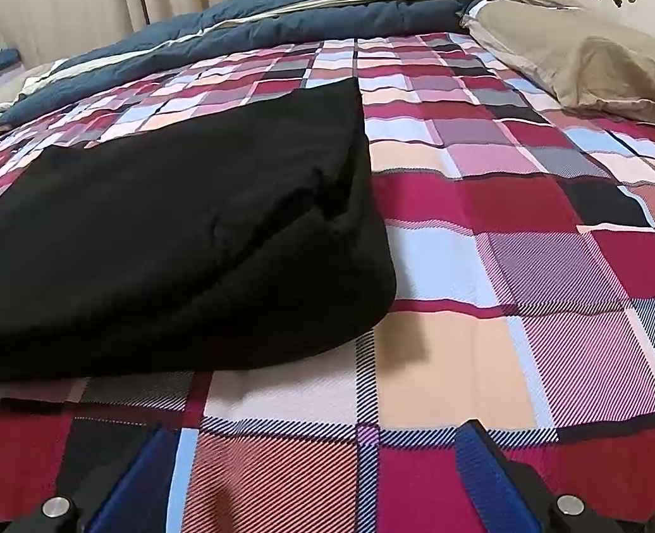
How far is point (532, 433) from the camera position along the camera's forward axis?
11.6 centimetres

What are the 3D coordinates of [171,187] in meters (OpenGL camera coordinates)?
(-0.072, 0.039, -0.169)

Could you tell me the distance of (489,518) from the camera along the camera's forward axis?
7.7 cm

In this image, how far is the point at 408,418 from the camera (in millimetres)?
127

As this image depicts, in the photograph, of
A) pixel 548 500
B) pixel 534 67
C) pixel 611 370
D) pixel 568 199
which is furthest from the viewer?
pixel 534 67

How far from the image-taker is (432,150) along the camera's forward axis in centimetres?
28.9

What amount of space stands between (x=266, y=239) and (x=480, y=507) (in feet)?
0.33

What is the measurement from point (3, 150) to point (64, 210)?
737 millimetres

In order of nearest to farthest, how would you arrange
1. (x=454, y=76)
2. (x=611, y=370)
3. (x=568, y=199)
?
(x=611, y=370), (x=568, y=199), (x=454, y=76)

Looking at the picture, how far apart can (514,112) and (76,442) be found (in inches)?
17.83

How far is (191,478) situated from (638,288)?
228mm

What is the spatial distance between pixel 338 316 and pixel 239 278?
0.122ft

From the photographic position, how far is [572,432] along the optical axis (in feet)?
0.37

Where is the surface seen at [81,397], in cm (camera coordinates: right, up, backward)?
(-11.3, -5.6, -14.4)

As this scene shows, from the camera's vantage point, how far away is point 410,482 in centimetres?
11.1

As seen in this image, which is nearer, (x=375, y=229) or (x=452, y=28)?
(x=375, y=229)

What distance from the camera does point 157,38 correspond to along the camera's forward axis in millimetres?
835

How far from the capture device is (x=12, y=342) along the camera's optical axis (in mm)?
121

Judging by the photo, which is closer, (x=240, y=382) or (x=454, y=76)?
(x=240, y=382)

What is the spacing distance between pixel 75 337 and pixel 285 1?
35.46 inches

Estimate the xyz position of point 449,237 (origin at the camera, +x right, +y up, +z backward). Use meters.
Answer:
(0.065, 0.016, -0.201)

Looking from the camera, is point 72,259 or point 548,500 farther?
point 72,259

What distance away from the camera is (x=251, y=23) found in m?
0.74
